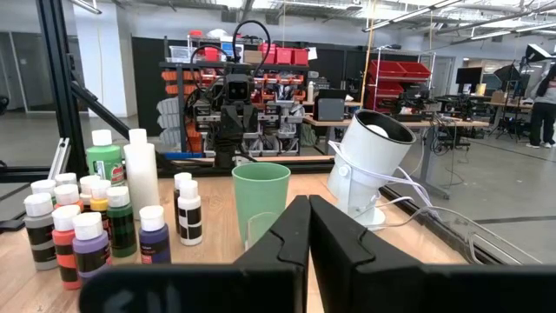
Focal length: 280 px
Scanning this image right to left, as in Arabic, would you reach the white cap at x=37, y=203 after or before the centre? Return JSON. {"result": "after"}
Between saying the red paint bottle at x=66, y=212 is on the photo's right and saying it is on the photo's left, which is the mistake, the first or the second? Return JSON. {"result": "the first"}
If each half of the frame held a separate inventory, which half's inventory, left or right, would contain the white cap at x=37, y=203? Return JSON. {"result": "left"}
